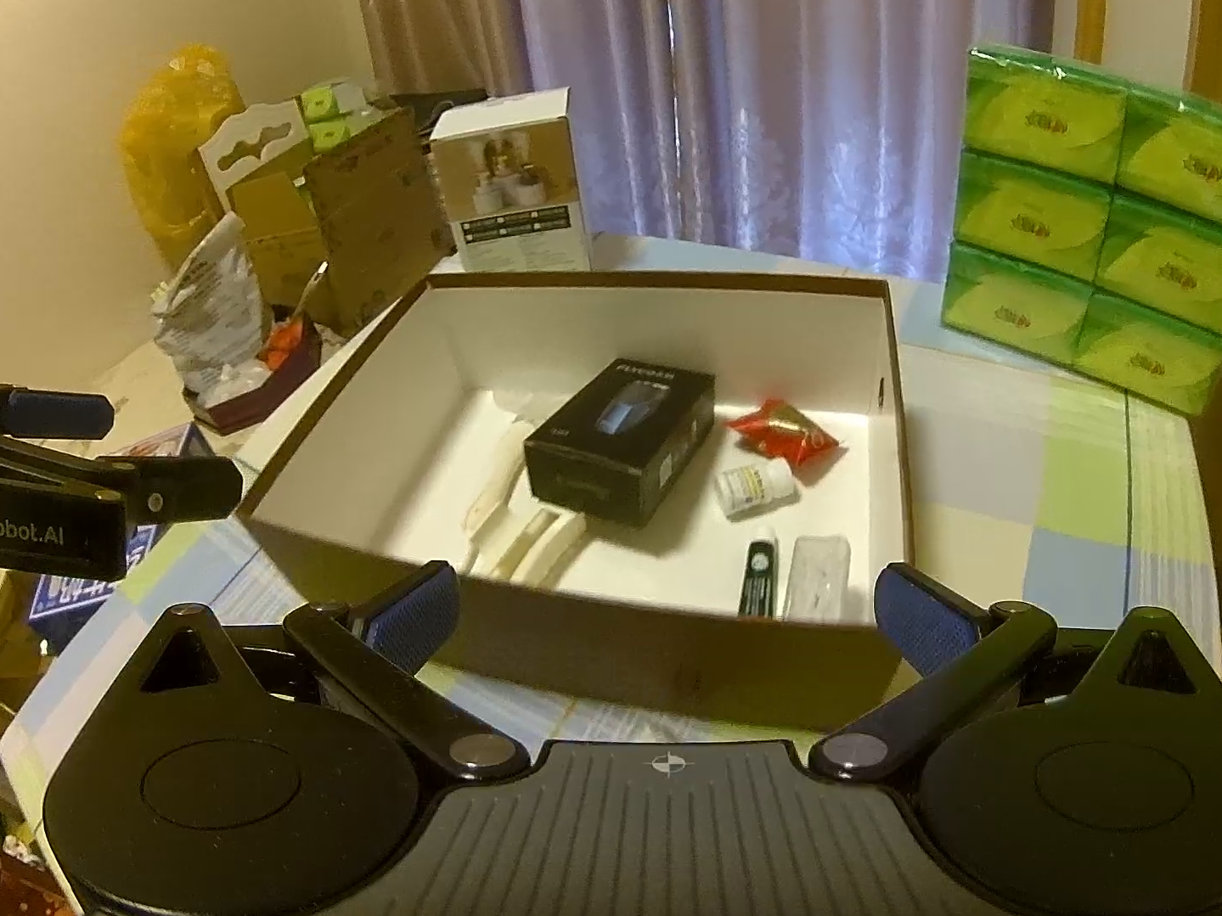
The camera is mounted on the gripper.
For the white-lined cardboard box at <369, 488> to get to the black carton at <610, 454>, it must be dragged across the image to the right.
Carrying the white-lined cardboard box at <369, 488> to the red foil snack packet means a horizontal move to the right in the frame.
